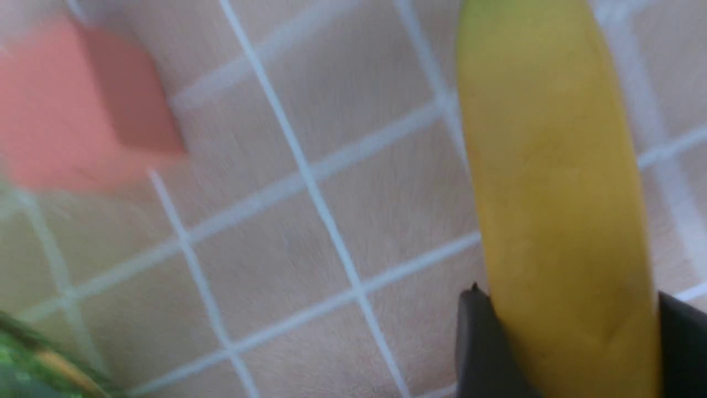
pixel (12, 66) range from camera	15.3cm
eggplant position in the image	can't see any eggplant
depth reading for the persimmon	persimmon not visible
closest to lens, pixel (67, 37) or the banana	the banana
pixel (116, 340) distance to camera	19.2cm
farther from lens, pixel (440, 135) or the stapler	not in view
